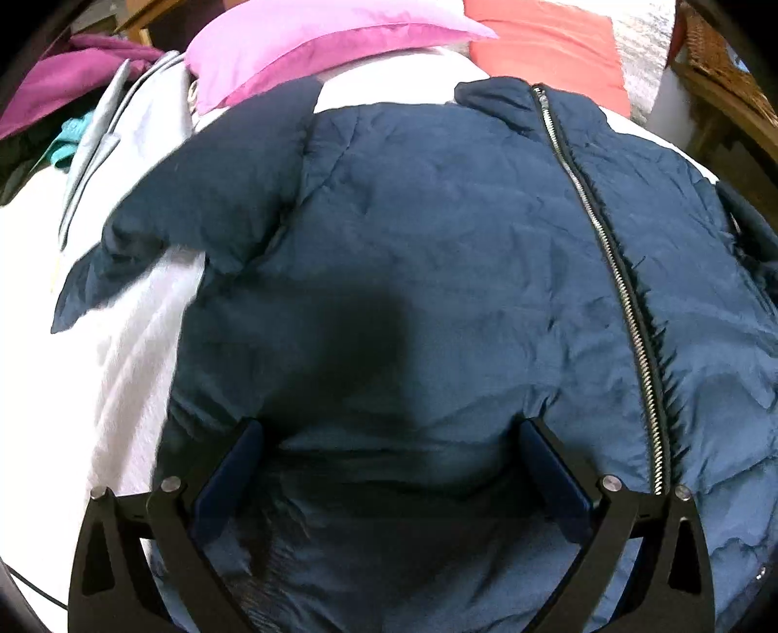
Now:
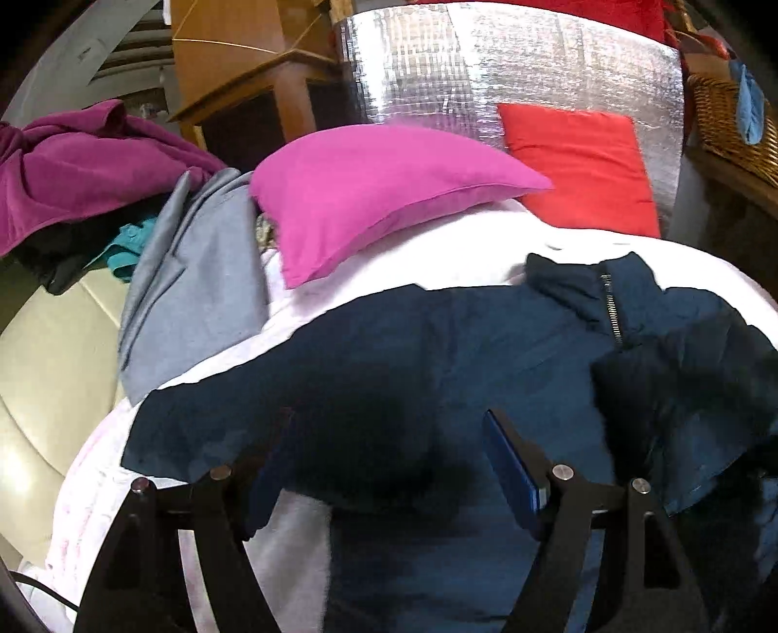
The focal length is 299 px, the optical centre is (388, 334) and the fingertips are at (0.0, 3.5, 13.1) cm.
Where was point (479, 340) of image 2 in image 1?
[385, 132]
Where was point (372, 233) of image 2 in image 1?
[288, 63]
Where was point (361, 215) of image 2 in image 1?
[276, 46]
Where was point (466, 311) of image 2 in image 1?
[375, 114]
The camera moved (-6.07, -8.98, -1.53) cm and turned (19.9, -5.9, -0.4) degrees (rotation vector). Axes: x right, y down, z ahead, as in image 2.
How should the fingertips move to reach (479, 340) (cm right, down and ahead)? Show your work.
Match in image 1: (385, 132)
Lens distortion: too large to triangulate
Depth ~ 26.0 cm
Right of the camera ~ 8.2 cm
Down from the camera ~ 0.5 cm
Offset = (right, down, depth) - fingertips = (8.2, 0.5, 26.0) - (0.0, 3.5, 13.1) = (8.2, -3.0, 12.9) cm
Is that point where the fingertips would close? no
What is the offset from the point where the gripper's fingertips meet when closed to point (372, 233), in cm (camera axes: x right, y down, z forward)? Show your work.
Match in image 1: (288, 63)
Lens distortion: too large to triangulate
Depth ~ 31.5 cm
Right of the camera ~ -1.8 cm
Down from the camera ~ -11.1 cm
Offset = (right, down, depth) - fingertips = (-1.8, -11.1, 31.5) - (0.0, 3.5, 13.1) = (-1.8, -14.6, 18.4) cm
Is that point where the fingertips would close? no
